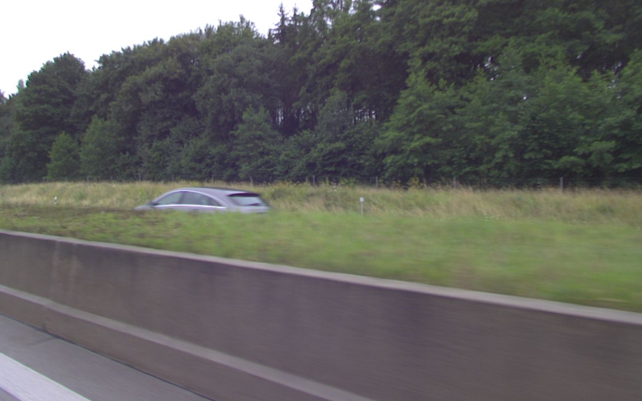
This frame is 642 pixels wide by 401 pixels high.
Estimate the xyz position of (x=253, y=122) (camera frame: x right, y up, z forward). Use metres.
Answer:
(-6.90, 7.71, 49.36)

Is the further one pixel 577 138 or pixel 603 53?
pixel 603 53

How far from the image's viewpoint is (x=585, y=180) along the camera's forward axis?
32876 millimetres

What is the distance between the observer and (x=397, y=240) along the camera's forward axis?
413cm

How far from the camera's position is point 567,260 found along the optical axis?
356 cm

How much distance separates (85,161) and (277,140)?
3292 cm

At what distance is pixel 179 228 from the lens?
6.30 metres

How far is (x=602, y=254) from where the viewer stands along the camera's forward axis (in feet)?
11.8

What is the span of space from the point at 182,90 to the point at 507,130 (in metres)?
47.6

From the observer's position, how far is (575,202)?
23391mm

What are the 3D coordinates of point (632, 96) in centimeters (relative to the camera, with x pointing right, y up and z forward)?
(1744, 578, 3017)

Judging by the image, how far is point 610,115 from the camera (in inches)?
1224

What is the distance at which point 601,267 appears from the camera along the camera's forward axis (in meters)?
3.03

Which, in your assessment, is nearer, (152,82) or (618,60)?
(618,60)

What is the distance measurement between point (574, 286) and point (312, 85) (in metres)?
53.8

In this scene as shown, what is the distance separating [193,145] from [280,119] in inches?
441

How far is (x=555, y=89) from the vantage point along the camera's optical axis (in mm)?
31674

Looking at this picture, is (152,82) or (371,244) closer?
(371,244)

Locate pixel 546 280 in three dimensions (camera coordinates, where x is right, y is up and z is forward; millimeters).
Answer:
(1119, -388, 2671)

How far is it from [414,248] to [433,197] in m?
24.4

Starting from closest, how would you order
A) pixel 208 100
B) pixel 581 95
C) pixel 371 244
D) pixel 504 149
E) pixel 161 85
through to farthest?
1. pixel 371 244
2. pixel 581 95
3. pixel 504 149
4. pixel 208 100
5. pixel 161 85

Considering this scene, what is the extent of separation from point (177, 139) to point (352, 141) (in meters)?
27.5

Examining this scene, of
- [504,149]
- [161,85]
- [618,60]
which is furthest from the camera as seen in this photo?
[161,85]
